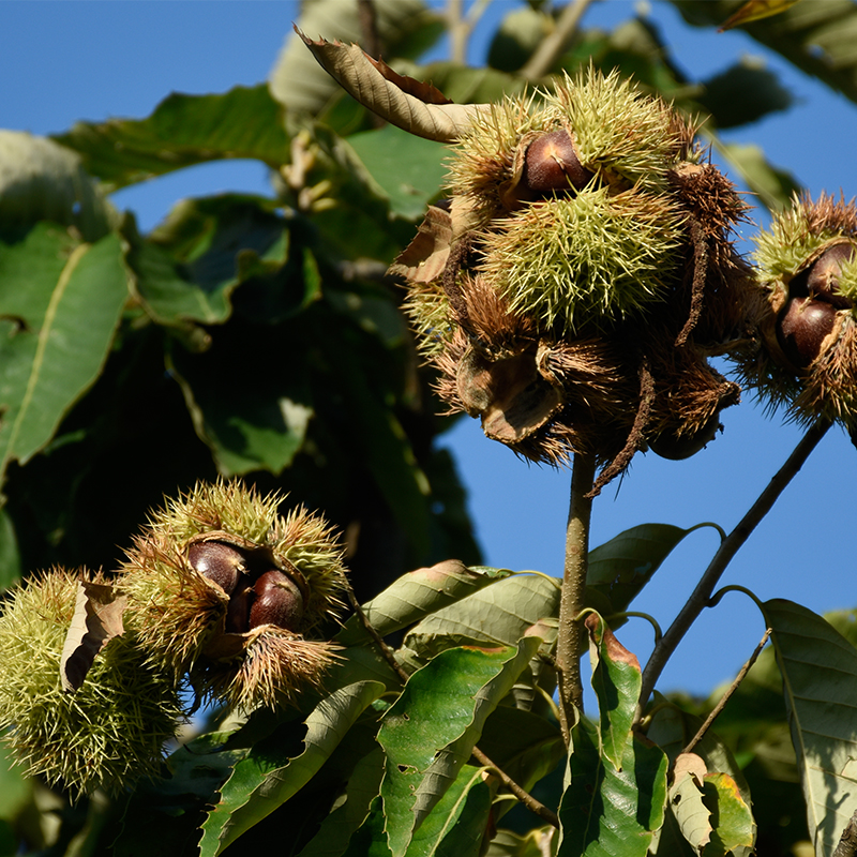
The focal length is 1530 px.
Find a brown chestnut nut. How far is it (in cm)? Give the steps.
Location: (554, 164)
Edges: (528, 146), (585, 186)
Apparent size = sqrt((585 - 528)^2 + (186 - 146)^2) = 70 px
Actual size: about 2.1 cm
Distance = focal length * actual size / apparent size = 1530 * 2.1 / 70 = 45.9 cm
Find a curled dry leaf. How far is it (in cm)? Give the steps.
Location: (393, 93)
Edges: (295, 29), (468, 130)
Apparent size = sqrt((468 - 295)^2 + (130 - 29)^2) = 200 px
Actual size: about 6.3 cm
Distance = focal length * actual size / apparent size = 1530 * 6.3 / 200 = 48.2 cm
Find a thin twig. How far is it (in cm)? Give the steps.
Location: (724, 560)
Edges: (634, 719), (821, 419)
Apparent size = sqrt((821 - 634)^2 + (719 - 419)^2) = 354 px
Actual size: about 11.9 cm
Distance = focal length * actual size / apparent size = 1530 * 11.9 / 354 = 51.4 cm
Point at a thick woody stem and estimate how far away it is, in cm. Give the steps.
Location: (573, 594)
Edges: (567, 746), (582, 454)
Apparent size = sqrt((582 - 567)^2 + (746 - 454)^2) = 292 px
Actual size: about 9.2 cm
Distance = focal length * actual size / apparent size = 1530 * 9.2 / 292 = 48.2 cm
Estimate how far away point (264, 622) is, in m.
0.482
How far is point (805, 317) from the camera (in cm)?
48.7
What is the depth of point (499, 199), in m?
0.471
